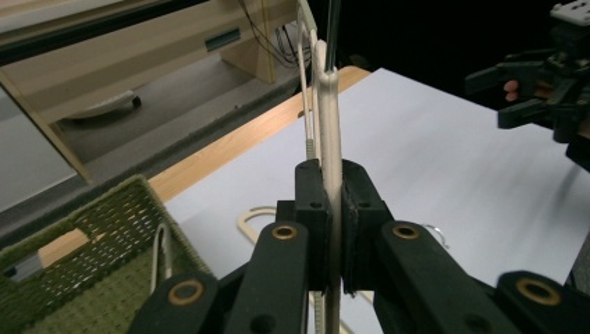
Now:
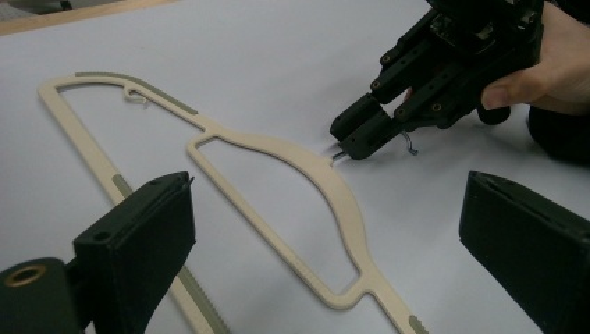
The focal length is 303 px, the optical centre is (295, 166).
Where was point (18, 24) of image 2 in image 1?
[192, 163]
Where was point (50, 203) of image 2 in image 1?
hidden
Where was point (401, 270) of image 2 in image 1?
hidden
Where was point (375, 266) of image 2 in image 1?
hidden
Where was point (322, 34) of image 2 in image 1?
[379, 149]
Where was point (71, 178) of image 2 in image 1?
hidden
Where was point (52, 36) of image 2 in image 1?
[222, 179]
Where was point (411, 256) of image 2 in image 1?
hidden
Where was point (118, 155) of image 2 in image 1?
hidden
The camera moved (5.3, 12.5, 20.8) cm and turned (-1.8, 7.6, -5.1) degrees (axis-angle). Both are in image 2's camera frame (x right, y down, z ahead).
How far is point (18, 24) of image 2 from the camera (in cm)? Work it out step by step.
In image 1: (192, 163)
Lens distortion: small
Corrected for the turn = (192, 163) rotated by (1.8, -7.6, 5.1) degrees = (146, 141)
Shift in x = 146 - 18 = 128 px
Pixels from centre = 146 - 295 = -149 px
Depth = (focal length * move right - pixels from centre * move ahead) / shift = (303 * 5.3 - (-149) * 20.8) / 128 = (1605.9 - (-3099.2)) / 128 = 4705.1 / 128 = 36.8 cm
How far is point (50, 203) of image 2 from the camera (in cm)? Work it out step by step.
In image 1: hidden, so can't triangulate
Depth by eye: about 17.8 cm
